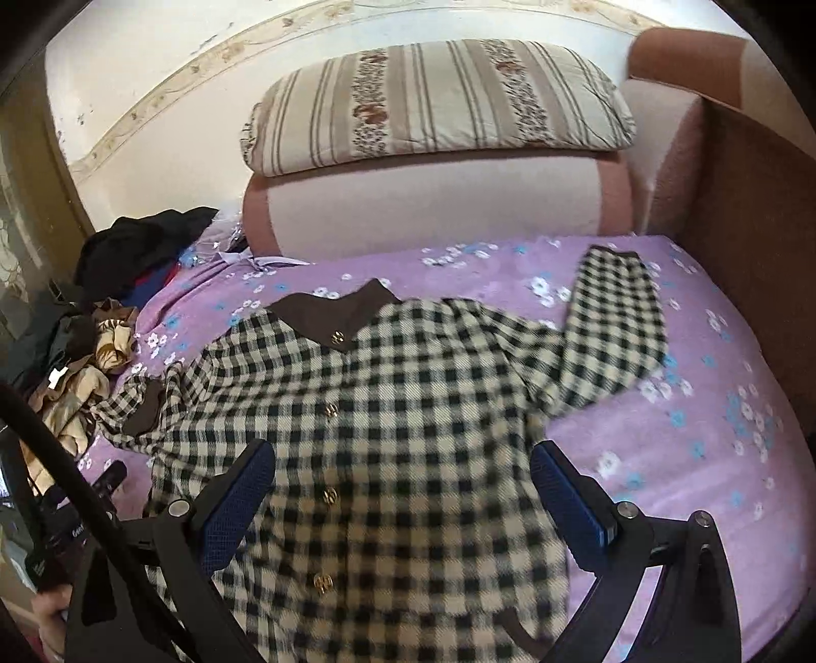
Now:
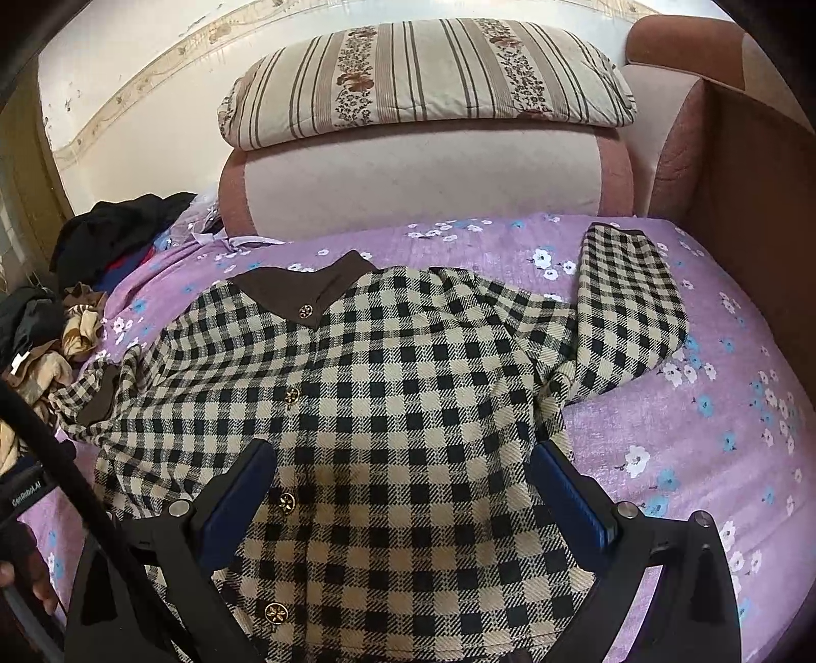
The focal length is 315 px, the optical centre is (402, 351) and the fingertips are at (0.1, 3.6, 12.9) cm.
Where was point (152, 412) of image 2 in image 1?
[205, 424]
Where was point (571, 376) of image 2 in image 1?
[555, 396]
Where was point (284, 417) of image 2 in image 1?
[325, 429]
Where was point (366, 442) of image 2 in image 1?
[392, 448]
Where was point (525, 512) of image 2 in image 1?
[512, 502]
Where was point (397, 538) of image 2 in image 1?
[416, 521]
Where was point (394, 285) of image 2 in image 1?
[412, 316]
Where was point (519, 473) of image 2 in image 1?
[508, 472]
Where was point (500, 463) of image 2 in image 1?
[494, 464]
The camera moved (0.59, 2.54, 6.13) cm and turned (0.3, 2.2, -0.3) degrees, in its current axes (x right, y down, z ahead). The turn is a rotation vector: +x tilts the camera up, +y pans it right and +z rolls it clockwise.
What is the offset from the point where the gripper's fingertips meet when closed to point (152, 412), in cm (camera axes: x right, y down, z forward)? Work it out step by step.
Match in image 1: (205, 424)
Lens distortion: too large to triangulate
Estimated depth ≈ 22.7 cm
Right of the camera ≈ -23.9 cm
Down from the camera ≈ 5.9 cm
From the fingertips = (right, down, depth) − fingertips = (-23.9, 5.9, 22.7) − (0.1, 3.6, 12.9) = (-24.0, 2.3, 9.8) cm
Would the fingertips close on that exact spot? no
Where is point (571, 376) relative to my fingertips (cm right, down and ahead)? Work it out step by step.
Match in image 1: (555, 396)
Lens distortion: significant, but it mostly cancels in the depth
With the camera's turn undone = (555, 396) rotated by (-0.3, -2.2, 0.3) degrees = (540, 398)
Disparity in x = 540 − 571 = -31 px
Pixels from centre = 540 − 402 = 138 px
Depth = (focal length × move right − pixels from centre × move ahead) / disparity = (315 × 0.59 − 138 × 6.13) / (-31) = (185.85 − 845.94) / (-31) = -660.09 / (-31) = 21.3 cm
Right of the camera ≈ 12.8 cm
Down from the camera ≈ 1.9 cm
From the fingertips = (right, down, depth) − fingertips = (12.8, 1.9, 21.3) − (0.1, 3.6, 12.9) = (12.7, -1.7, 8.4) cm
Would the fingertips close on that exact spot? no
